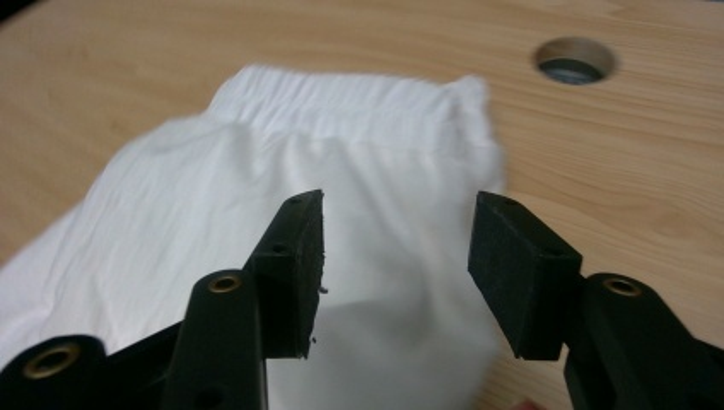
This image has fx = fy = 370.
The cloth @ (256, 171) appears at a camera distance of 219 millimetres.
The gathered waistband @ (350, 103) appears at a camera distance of 245 millimetres.
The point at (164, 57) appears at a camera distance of 312 millimetres.
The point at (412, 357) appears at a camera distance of 150 millimetres.
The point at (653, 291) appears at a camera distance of 65 millimetres.
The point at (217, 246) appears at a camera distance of 192 millimetres.
